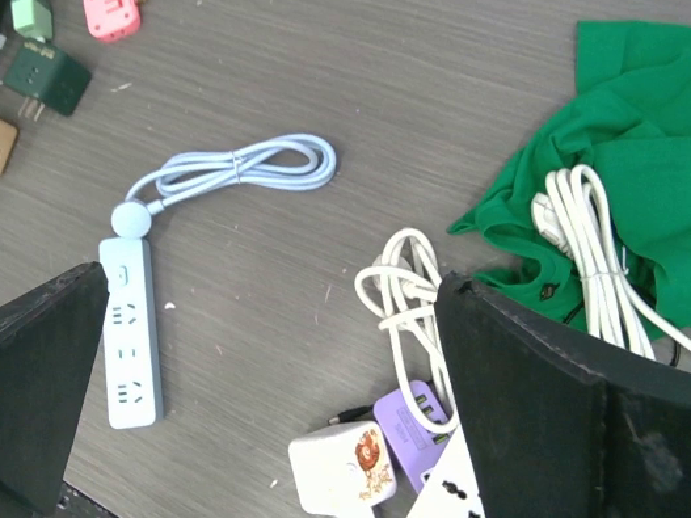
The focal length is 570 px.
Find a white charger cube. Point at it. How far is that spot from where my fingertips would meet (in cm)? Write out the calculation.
Where the fingertips would meet: pixel (268, 279), depth ≈ 14.9 cm
White charger cube: pixel (341, 466), depth ≈ 41.8 cm
Forward = object depth - fingertip depth = 41.8 - 14.9 = 26.9 cm
Right of the fingertips ≈ 4.8 cm
Down from the fingertips ≈ 17.1 cm
Straight-line distance = sqrt(forward^2 + right^2 + down^2) = sqrt(26.9^2 + 4.8^2 + 17.1^2) = 32.2 cm
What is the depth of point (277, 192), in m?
0.546
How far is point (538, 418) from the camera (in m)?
0.087
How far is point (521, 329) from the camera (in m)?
0.096
